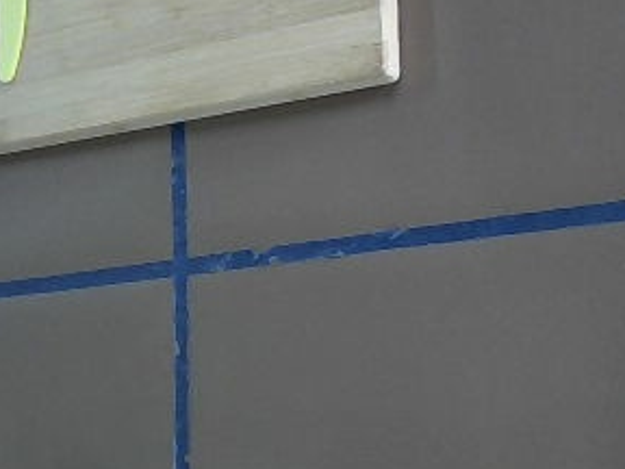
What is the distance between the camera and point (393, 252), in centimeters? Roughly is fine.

50 cm

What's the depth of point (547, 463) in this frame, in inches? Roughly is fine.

18 in

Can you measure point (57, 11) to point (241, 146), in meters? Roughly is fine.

0.16 m

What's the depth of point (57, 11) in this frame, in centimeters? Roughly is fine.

62 cm

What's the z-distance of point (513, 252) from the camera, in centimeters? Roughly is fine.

47 cm

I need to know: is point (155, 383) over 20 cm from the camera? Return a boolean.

true

